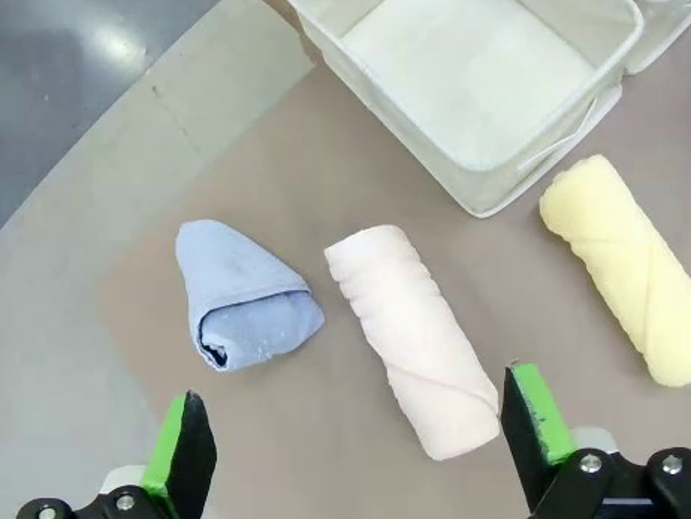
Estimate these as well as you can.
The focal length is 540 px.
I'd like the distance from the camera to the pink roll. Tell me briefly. Roughly 17.0 inches from the viewpoint.
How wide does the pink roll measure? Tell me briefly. Something like 2.8 inches.
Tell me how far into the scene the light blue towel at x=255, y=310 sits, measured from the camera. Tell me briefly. Its depth is about 18.1 inches.
